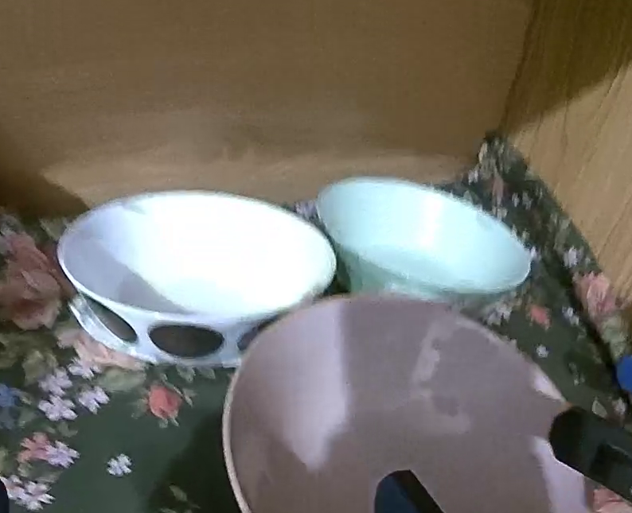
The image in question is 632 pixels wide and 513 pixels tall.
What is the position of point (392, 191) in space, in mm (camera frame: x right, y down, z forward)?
(59, -50, 370)

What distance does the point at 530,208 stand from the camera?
1.331ft

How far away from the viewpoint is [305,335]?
20.9cm

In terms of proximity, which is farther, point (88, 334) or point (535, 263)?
point (535, 263)

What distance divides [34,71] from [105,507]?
242mm

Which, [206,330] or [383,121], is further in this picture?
[383,121]

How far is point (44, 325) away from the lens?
235 millimetres

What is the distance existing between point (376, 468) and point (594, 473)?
4.21 inches

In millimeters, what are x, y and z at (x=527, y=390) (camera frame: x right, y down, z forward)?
(104, 58, 213)

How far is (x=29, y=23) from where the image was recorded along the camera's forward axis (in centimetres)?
22.1

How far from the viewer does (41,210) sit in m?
0.287

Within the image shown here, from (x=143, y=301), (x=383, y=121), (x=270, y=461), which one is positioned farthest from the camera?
(x=383, y=121)

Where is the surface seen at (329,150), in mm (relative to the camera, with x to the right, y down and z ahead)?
(13, -83, 378)

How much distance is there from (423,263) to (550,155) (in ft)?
0.527

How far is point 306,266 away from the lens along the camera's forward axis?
272 mm

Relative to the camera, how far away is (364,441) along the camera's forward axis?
8.43 inches

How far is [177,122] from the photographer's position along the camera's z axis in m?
0.306

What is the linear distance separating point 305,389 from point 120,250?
0.148 metres

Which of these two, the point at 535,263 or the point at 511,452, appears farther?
the point at 535,263

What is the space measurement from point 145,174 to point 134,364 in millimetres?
143

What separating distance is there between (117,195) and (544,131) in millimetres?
354

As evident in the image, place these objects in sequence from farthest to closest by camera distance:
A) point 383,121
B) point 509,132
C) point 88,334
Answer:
point 509,132 > point 383,121 > point 88,334

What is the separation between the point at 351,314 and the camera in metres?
0.225
